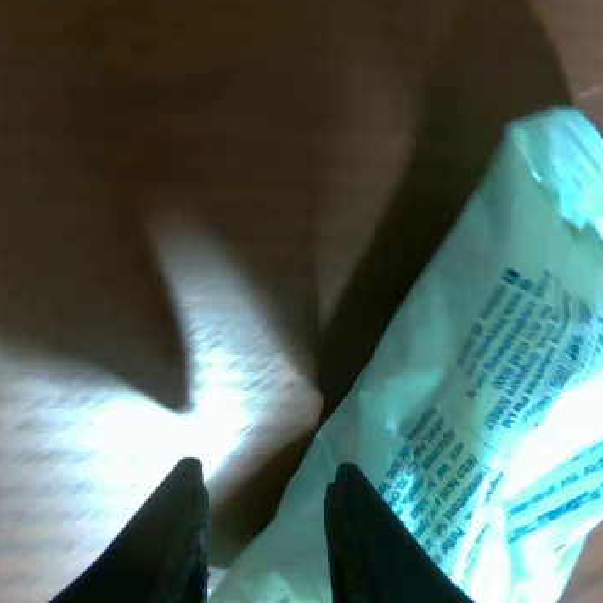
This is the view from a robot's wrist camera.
With depth held fixed, what translation aligns the gripper with the green packet located at [522, 417], in cm?
4.4 centimeters to the right and 1.3 centimeters up.
